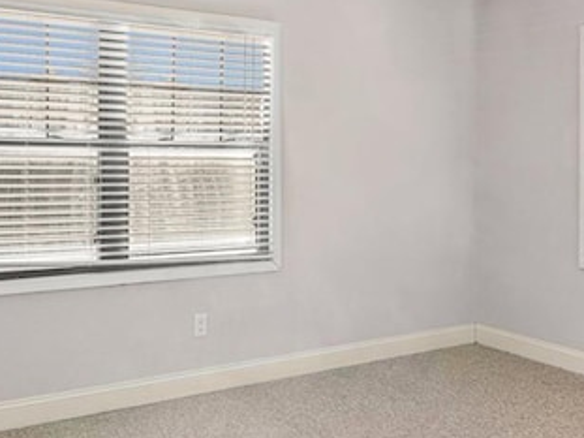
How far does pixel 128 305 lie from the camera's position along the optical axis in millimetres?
3464

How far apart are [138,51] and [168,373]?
5.65 ft

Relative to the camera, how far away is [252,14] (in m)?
3.75

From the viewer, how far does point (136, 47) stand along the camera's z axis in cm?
340

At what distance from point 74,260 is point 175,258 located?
21.9 inches

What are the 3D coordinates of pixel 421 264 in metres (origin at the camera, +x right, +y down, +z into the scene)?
(0.85, 0.29, 4.59)

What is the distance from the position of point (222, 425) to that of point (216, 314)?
2.21 feet

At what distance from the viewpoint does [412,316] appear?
456 cm

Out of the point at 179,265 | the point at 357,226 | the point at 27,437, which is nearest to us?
the point at 27,437

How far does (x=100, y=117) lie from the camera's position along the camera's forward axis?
3.32m

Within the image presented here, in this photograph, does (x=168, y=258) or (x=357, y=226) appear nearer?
(x=168, y=258)

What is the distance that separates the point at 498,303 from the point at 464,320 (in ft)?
0.86

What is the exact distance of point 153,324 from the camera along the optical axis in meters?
3.55

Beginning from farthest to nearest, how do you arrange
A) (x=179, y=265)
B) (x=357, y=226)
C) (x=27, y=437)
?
(x=357, y=226)
(x=179, y=265)
(x=27, y=437)

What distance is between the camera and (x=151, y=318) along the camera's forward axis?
354 cm

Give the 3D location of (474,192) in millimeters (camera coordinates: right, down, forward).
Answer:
(1262, -195, 4823)

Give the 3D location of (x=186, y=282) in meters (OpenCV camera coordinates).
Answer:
(-0.58, 0.35, 3.65)

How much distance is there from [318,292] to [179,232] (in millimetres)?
988

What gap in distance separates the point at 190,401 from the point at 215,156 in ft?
4.35

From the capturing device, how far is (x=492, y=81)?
15.3 ft

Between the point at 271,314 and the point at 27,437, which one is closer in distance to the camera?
the point at 27,437

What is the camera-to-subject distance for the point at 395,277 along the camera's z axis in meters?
4.47
